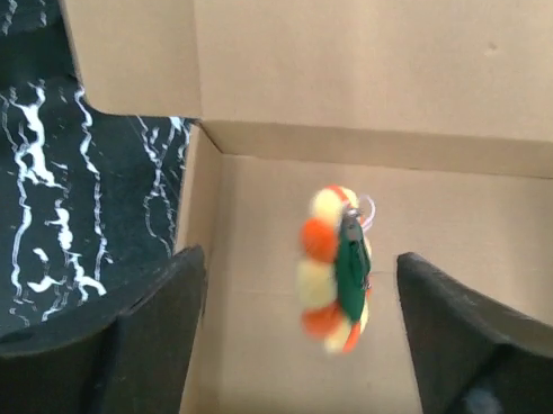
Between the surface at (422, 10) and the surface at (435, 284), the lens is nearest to the surface at (435, 284).
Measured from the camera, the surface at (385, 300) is 28.9 cm away.
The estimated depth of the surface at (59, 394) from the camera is 6.8 cm.
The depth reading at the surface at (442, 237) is 29.2 cm.
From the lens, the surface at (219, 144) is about 29.3 cm away.
